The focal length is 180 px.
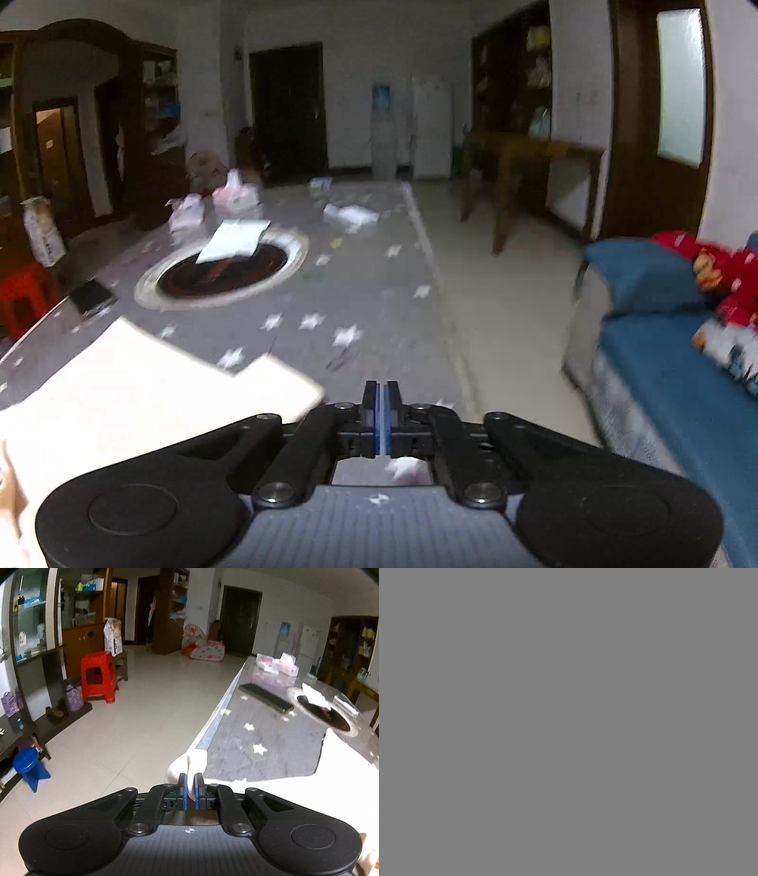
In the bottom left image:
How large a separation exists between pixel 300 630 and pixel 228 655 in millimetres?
2079

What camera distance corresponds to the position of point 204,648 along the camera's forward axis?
10.326 feet

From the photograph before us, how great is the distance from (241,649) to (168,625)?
7.130ft

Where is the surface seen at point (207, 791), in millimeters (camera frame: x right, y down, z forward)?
(11, 36, 107)

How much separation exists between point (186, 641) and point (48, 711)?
337.9cm

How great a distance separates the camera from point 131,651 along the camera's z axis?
11.881 feet

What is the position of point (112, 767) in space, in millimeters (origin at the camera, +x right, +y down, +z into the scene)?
(-492, 206, 1032)

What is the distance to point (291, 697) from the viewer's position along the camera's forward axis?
0.516 m

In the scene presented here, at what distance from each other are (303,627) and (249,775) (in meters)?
4.670

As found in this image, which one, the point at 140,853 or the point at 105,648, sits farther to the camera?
the point at 105,648

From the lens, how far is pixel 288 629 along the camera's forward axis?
346.0cm

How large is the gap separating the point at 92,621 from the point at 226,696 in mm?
2002

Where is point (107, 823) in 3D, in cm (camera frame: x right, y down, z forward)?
(-3.3, 3.5, 5.8)

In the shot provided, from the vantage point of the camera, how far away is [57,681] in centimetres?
111.4

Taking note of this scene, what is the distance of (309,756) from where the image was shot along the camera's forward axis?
10.89 inches

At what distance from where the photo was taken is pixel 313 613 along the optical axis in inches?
113.73

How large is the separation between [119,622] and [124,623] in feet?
10.121

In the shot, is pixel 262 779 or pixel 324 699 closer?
pixel 262 779

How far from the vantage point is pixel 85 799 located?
0.813 metres

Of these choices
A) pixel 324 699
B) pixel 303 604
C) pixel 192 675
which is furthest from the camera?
pixel 303 604

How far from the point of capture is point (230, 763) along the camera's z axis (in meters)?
0.248

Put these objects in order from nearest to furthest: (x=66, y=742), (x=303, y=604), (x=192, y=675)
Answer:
(x=66, y=742) → (x=192, y=675) → (x=303, y=604)

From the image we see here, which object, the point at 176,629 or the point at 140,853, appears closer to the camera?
the point at 140,853
